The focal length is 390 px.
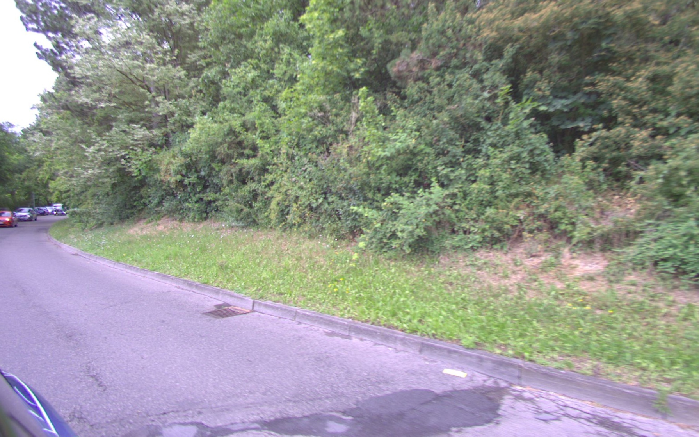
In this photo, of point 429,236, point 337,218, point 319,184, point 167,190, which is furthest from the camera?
point 167,190

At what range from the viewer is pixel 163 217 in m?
16.0

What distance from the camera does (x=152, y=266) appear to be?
878 cm

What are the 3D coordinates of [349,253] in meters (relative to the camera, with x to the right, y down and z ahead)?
(0.00, 0.58, 6.74)

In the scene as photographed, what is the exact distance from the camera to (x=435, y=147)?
23.3 feet

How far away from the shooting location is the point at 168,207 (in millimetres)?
15957

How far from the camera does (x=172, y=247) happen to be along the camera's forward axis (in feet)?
32.7

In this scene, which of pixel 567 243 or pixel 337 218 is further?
pixel 337 218

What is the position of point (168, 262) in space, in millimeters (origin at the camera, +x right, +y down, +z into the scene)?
(-4022, 953, 8675)

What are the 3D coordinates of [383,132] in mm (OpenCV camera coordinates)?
(632, -1539, 7122)

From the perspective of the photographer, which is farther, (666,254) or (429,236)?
(429,236)

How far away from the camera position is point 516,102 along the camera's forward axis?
6124 mm

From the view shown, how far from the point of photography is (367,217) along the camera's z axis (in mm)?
7507

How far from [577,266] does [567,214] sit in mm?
912

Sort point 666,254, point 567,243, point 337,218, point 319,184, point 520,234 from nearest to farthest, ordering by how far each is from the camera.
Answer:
point 666,254 < point 567,243 < point 520,234 < point 337,218 < point 319,184

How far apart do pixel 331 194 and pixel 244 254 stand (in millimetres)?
2229

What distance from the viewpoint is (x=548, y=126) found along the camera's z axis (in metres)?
6.04

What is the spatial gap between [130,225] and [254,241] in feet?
34.4

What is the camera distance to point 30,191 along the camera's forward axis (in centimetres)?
7523

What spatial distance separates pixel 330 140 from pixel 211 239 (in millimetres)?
4090

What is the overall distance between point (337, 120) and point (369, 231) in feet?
8.67

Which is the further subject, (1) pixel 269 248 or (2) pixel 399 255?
(1) pixel 269 248

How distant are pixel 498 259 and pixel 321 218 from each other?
442 cm
